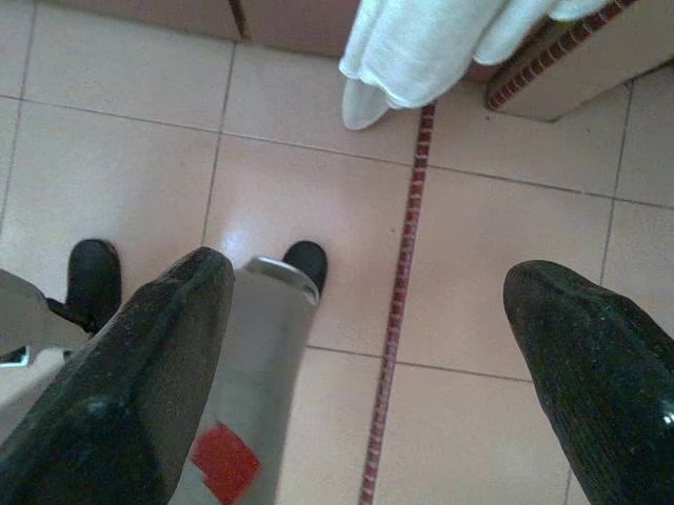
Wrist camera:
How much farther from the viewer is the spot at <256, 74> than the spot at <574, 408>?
It's 22.2 in deeper.

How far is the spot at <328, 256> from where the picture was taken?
25.8 in.

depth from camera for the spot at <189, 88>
That's 24.8 in.

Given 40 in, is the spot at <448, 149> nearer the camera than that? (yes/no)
yes

